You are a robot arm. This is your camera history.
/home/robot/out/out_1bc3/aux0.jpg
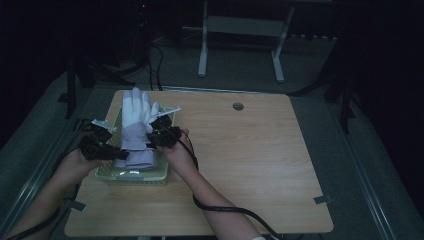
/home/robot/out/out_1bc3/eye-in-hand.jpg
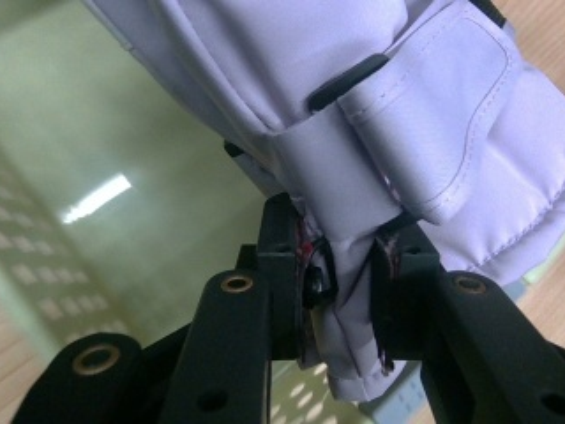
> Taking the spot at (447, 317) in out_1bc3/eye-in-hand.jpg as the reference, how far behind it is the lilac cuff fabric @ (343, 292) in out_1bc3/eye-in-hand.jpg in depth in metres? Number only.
0.023
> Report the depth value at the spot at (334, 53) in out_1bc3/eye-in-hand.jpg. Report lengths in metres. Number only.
0.073
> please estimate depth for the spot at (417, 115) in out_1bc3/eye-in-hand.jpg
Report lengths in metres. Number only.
0.072
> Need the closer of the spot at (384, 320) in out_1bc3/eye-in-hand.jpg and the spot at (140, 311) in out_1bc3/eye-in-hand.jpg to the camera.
spot at (384, 320) in out_1bc3/eye-in-hand.jpg
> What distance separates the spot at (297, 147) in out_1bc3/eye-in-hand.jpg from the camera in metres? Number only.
0.076
